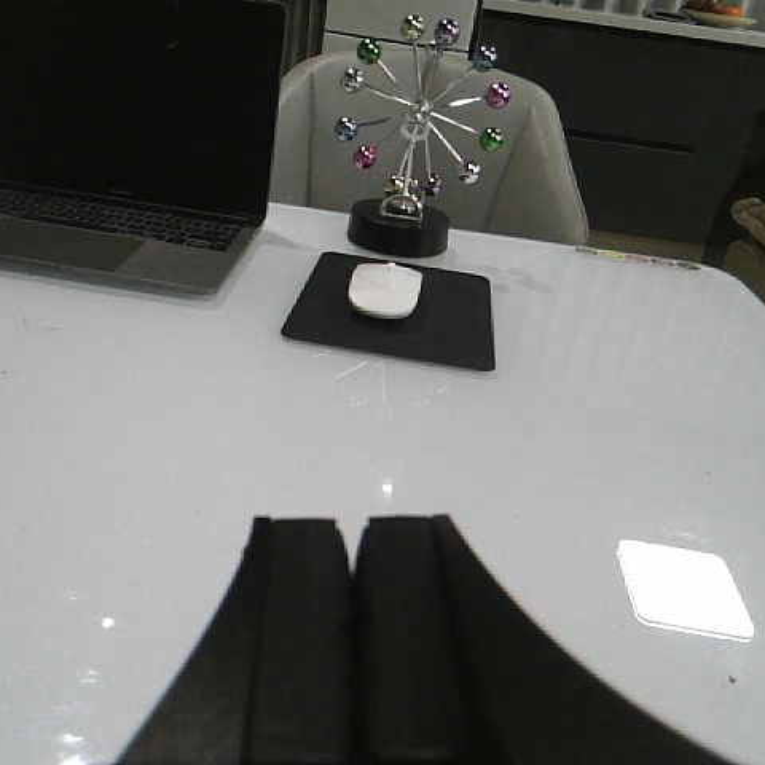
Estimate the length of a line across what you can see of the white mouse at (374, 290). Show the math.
True span ~ 5.8 cm
Endpoints: (349, 290), (419, 290)
Apparent span = 419 - 349 = 70 px
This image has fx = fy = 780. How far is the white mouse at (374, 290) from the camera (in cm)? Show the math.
Depth = focal length * true span / apparent span = 780 * 5.8 / 70 = 64.6 cm
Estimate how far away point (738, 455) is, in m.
0.518
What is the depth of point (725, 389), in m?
0.606
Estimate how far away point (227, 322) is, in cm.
60.1
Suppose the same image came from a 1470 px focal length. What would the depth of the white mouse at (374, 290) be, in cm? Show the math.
Depth = focal length * true span / apparent span = 1470 * 5.8 / 70 = 121.8 cm
